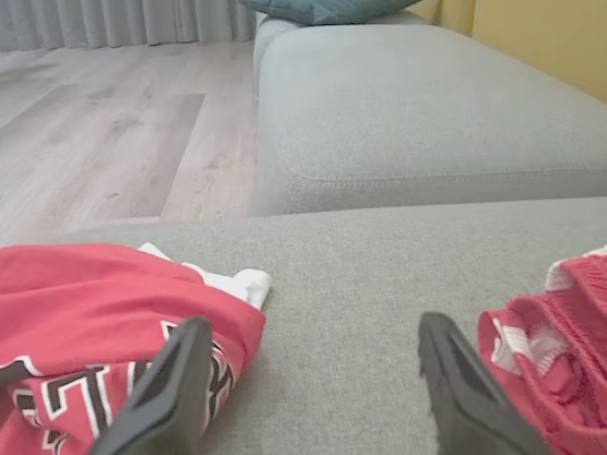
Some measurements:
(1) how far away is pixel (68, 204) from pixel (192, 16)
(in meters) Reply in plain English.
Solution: The actual distance between pixel (192, 16) and pixel (68, 204) is close to 2.57 m.
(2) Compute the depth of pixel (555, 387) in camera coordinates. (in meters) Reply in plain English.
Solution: The estimated depth of pixel (555, 387) from the camera is 0.23 m.
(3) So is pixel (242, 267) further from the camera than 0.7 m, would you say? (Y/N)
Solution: N
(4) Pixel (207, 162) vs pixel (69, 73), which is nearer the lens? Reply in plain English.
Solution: Looking at pixel (207, 162) and pixel (69, 73), what sits nearer the lens is pixel (207, 162).
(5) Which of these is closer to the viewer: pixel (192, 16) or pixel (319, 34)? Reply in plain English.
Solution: Checking pixel (192, 16) against pixel (319, 34), the one with less depth is pixel (319, 34).
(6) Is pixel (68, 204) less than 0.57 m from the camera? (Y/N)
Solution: N
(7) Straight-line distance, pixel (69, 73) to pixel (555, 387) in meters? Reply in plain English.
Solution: The distance from pixel (69, 73) to pixel (555, 387) is 3.09 m.
